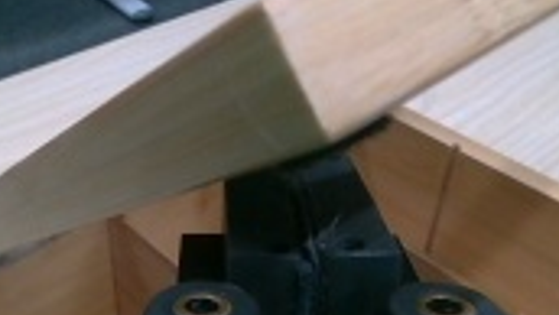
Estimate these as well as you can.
The distance from the camera to the point at (469,79) is 51.9 centimetres.
Of the point at (505,225) and the point at (34,144), the more remote from the camera is the point at (34,144).
From the viewpoint of this photo, the point at (17,99) is 46.9 centimetres away.
Judging by eye, the point at (446,131) is 32.7 centimetres from the camera.
